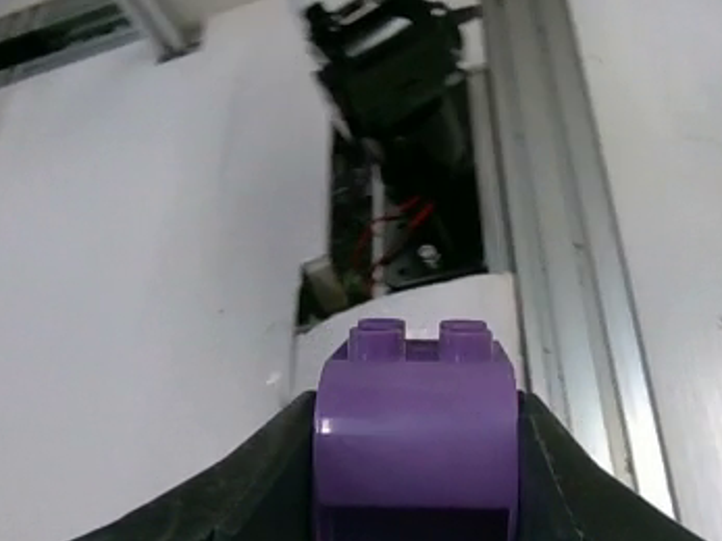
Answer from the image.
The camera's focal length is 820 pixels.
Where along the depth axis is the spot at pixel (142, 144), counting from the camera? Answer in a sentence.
The camera is separated from the spot at pixel (142, 144) by 75 centimeters.
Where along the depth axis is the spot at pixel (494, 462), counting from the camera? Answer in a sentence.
The camera is separated from the spot at pixel (494, 462) by 12 centimeters.
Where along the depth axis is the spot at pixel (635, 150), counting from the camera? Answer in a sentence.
The camera is separated from the spot at pixel (635, 150) by 52 centimeters.
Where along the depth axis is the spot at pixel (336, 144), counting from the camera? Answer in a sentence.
The camera is separated from the spot at pixel (336, 144) by 64 centimeters.
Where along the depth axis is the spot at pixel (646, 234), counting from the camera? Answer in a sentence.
The camera is separated from the spot at pixel (646, 234) by 48 centimeters.
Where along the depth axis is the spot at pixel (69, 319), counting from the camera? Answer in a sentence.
The camera is separated from the spot at pixel (69, 319) by 64 centimeters.
